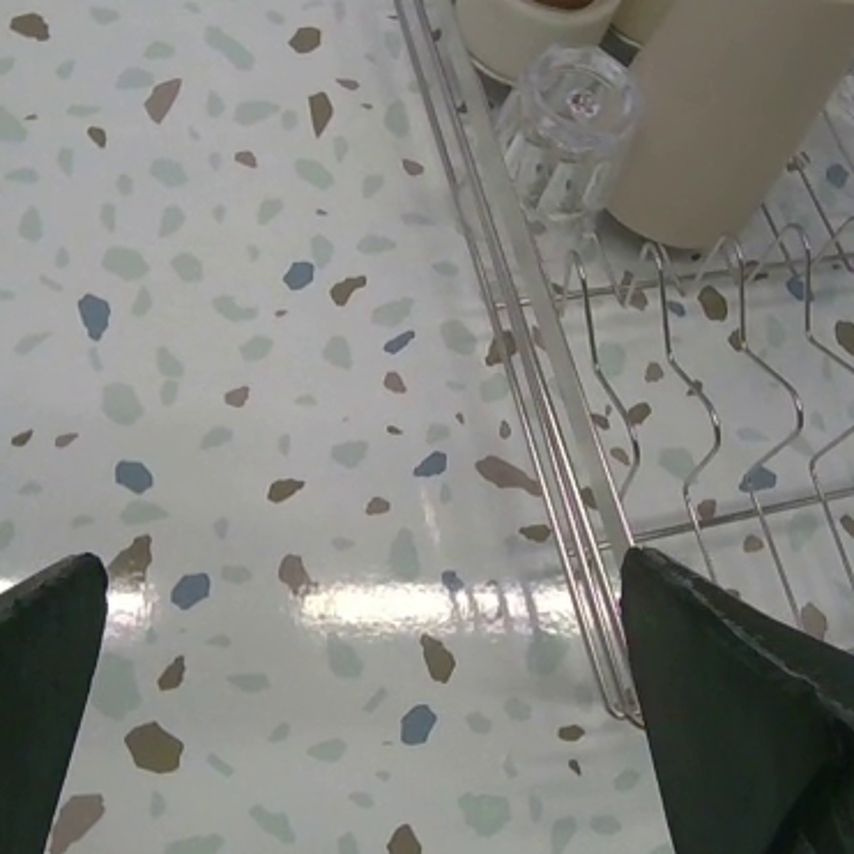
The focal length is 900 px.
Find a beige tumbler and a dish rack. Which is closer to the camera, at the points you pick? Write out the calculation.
Beige tumbler: at (776, 12), depth ≈ 30.3 cm
Dish rack: at (852, 408), depth ≈ 42.3 cm
Comparison: 30.3 < 42.3
Answer: beige tumbler
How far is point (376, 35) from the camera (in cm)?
45.7
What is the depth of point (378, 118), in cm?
43.8
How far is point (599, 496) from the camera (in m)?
0.373
